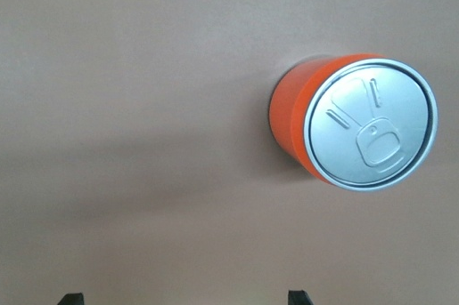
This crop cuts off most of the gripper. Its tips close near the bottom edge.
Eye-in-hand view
[INFO] hand-cam up/down offset from the gripper's centerline to the grey lid: Up: 9.1 centimetres
[INFO] end effector lateral offset to the grey lid: Right: 20.9 centimetres
[INFO] approach-axis distance from the gripper tips to the grey lid: 26.4 centimetres
